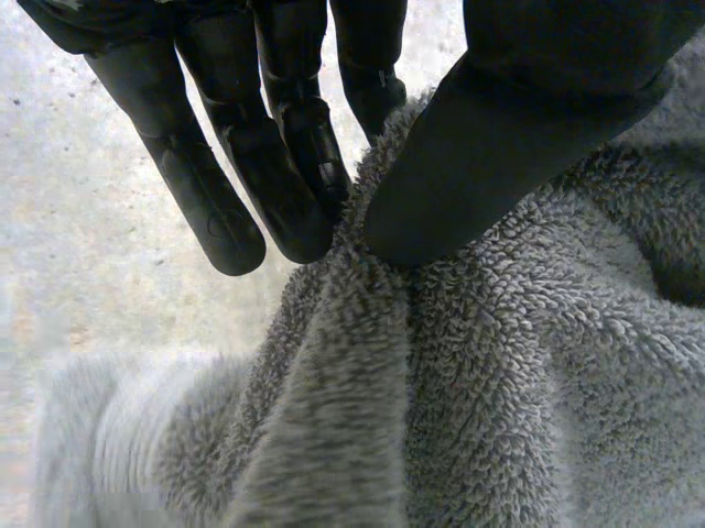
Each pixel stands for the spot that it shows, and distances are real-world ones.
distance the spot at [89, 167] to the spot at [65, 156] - 33 mm
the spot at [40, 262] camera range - 561 mm
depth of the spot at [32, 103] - 596 mm
